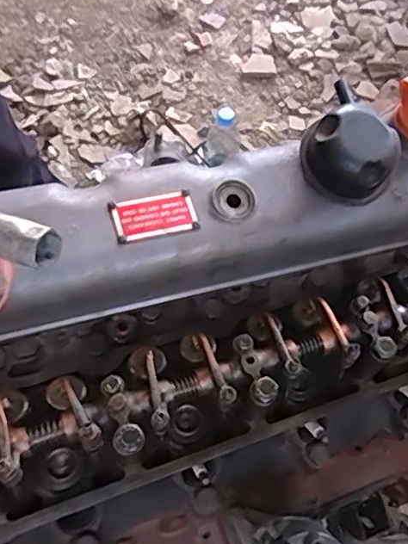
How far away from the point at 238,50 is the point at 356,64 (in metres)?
0.305

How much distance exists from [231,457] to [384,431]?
0.620 feet

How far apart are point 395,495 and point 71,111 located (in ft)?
3.592

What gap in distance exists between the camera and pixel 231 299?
0.552m

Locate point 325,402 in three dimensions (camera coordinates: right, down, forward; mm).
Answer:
(114, 121, 533)

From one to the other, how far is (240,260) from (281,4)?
52.22 inches

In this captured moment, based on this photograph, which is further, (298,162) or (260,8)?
(260,8)

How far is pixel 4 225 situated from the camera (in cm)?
28.2

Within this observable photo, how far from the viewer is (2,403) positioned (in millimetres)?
452

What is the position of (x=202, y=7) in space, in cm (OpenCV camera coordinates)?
(-0.1, -70.4, 157.8)

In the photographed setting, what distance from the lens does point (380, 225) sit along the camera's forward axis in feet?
1.677

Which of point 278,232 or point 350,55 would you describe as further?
point 350,55

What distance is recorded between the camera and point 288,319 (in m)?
0.517

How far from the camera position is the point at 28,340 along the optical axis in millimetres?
512

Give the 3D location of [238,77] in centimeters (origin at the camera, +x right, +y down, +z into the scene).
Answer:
(9.0, -48.9, 147.6)

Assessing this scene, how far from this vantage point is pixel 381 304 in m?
0.513

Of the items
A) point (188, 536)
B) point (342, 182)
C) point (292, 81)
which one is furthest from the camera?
point (292, 81)

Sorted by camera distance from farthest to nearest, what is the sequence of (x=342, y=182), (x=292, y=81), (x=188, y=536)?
(x=292, y=81) → (x=188, y=536) → (x=342, y=182)

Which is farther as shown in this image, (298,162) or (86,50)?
(86,50)

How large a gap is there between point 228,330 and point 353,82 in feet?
3.743

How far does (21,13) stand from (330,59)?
80.6 centimetres

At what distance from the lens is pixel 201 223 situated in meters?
0.474

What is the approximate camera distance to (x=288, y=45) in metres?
1.524
